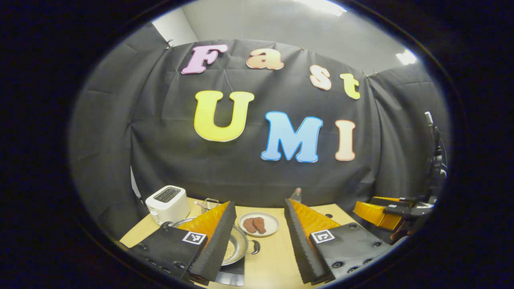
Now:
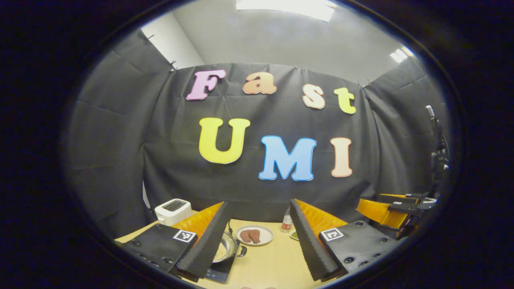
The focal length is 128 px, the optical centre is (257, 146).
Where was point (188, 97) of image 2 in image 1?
[183, 71]
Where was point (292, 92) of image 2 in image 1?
[299, 71]
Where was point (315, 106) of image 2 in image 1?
[321, 86]
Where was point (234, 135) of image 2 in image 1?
[236, 109]
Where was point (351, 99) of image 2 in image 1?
[356, 85]
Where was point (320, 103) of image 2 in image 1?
[327, 85]
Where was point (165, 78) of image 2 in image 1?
[159, 55]
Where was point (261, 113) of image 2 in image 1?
[266, 88]
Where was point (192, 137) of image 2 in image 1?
[187, 112]
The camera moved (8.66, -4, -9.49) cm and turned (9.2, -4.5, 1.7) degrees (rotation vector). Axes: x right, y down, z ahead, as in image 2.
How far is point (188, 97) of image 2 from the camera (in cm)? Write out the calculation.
Same point in image 1: (183, 71)
Lens distortion: too large to triangulate
Depth by eye ≈ 103.3 cm
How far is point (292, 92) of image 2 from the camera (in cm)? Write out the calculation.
Same point in image 1: (299, 71)
Lens distortion: too large to triangulate
Depth by eye ≈ 104.8 cm
